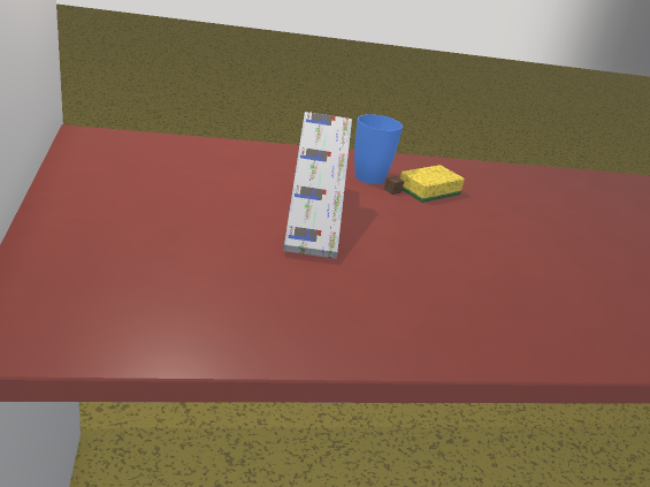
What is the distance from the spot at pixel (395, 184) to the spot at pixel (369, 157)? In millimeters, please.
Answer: 60 millimetres
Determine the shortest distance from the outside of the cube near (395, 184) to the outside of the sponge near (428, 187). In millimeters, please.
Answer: 7 millimetres
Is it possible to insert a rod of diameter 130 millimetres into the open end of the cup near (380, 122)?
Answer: nope
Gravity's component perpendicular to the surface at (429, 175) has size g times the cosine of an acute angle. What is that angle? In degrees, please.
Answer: 0 deg
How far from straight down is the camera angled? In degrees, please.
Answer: 62 deg
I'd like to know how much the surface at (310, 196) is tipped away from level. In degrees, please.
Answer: 30 deg
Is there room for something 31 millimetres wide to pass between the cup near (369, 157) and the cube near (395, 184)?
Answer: nope
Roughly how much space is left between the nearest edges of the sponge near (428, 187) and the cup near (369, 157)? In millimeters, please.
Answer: 22 millimetres
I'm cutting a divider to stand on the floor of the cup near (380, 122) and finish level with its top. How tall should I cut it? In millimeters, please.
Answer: 94 millimetres
